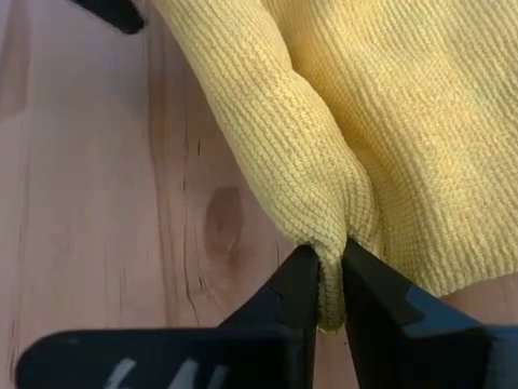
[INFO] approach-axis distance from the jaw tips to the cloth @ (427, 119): 1.6 cm.
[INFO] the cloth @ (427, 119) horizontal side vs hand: Right.
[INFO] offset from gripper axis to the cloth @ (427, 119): 3.0 cm to the right, 4.0 cm up.
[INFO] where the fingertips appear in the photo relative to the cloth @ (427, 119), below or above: Below.
